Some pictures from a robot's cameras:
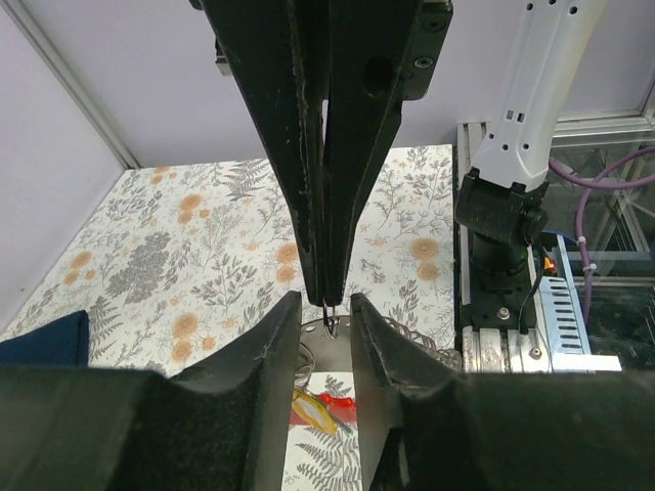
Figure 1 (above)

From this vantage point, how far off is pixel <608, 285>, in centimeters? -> 46.2
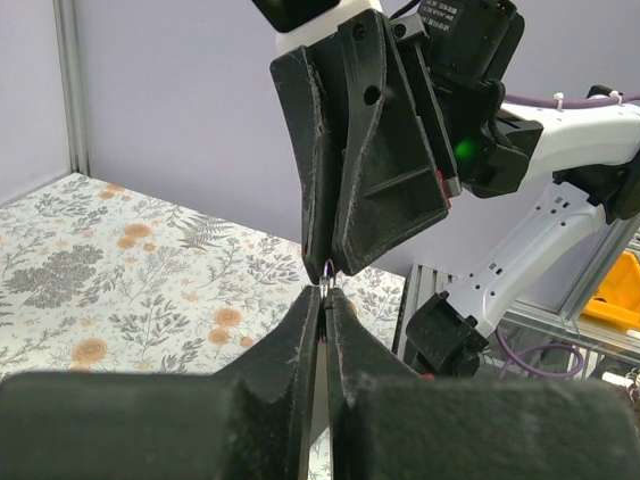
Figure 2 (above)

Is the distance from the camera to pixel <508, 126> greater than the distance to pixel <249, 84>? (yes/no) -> No.
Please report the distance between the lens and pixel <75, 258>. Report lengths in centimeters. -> 69.2
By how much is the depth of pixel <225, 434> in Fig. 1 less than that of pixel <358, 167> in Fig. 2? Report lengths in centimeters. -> 11.8
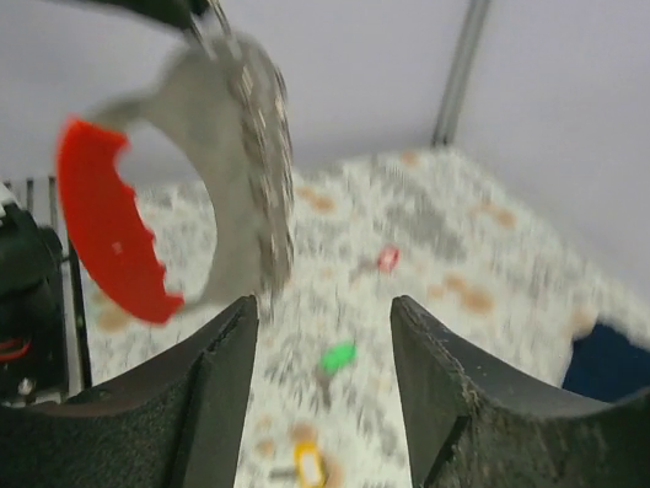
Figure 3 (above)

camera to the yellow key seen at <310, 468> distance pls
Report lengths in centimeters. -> 43.9
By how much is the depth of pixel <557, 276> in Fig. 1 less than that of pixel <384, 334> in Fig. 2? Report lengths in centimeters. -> 19.2
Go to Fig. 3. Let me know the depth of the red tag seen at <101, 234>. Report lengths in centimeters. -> 15.7
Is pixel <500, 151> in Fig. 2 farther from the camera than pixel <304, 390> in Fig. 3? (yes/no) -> No.
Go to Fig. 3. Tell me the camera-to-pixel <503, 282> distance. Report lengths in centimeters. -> 67.3
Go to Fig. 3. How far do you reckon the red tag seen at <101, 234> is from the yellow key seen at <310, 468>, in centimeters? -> 35.6
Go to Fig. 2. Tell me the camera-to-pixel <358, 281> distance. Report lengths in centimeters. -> 78.4
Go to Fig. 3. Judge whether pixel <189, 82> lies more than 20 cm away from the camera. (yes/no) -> No.
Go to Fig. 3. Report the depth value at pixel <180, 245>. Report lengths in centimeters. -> 65.9
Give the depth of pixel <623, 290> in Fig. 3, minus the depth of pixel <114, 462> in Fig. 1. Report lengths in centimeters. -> 65.9
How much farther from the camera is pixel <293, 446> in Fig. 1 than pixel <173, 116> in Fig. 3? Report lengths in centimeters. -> 25.9
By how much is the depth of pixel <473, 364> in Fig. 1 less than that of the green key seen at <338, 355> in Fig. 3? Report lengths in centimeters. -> 10.0
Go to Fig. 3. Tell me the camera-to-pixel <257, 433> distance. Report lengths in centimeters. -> 46.3
